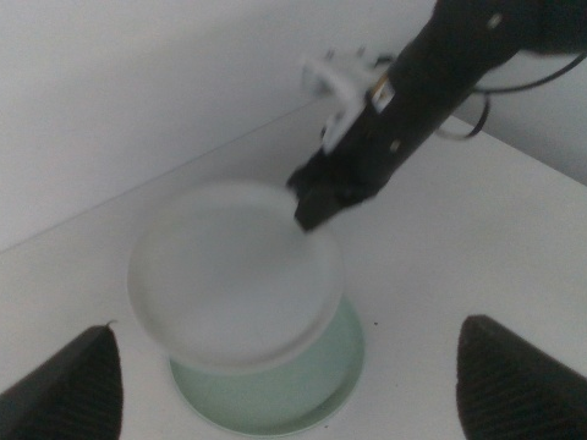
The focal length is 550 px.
Please tell me whether the spot at [384, 324] or the spot at [226, 254] is farther from the camera. -> spot at [384, 324]
What's the distance to the spot at [199, 351] from the camera position? Report lengths in cm. Digits only. -> 43.3
Am I right that the spot at [60, 147] is closer to the camera than the spot at [280, 392], or not? True or false? -> false
I want to know how far the spot at [138, 353] is from the camera. Report lengths in cm. Digits only. -> 54.0
For this image, determine the depth of the spot at [42, 281]. Report lengths in cm. Digits only. -> 60.4
Length of the straight line joining the spot at [226, 254] and the spot at [384, 324]? Report lengths in cm. Digits only. -> 18.7
